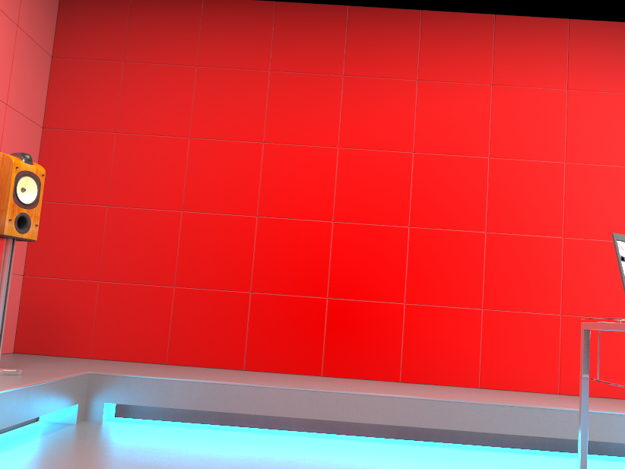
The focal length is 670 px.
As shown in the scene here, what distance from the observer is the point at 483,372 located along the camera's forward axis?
4.27 metres

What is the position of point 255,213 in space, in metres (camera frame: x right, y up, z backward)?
(-0.37, 0.14, -4.45)

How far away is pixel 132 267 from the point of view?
4431 mm

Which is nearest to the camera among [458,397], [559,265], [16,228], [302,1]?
[16,228]

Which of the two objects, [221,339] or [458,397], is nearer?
[458,397]

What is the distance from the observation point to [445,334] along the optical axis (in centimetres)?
431

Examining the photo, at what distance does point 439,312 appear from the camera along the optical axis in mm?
4325

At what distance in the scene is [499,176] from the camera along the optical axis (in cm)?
442

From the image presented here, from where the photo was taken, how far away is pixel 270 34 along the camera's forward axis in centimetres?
460

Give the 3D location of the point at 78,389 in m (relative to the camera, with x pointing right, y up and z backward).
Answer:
(-1.18, -0.78, -3.44)

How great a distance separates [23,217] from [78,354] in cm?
142

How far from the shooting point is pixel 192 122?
179 inches

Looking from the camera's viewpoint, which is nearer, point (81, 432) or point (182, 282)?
point (81, 432)

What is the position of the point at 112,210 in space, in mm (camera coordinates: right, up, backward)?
(-1321, 161, -4483)

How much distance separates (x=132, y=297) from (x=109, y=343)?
1.08ft

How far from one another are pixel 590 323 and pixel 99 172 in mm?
3301

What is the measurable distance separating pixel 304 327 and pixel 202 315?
665 mm

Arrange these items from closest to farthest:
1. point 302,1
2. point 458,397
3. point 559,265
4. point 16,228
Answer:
1. point 16,228
2. point 458,397
3. point 559,265
4. point 302,1

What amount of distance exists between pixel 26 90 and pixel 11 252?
1.52 metres

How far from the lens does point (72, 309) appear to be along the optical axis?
4.41 m

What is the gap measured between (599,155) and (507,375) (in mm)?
1570

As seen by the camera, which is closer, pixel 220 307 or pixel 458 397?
pixel 458 397

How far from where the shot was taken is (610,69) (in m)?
4.48
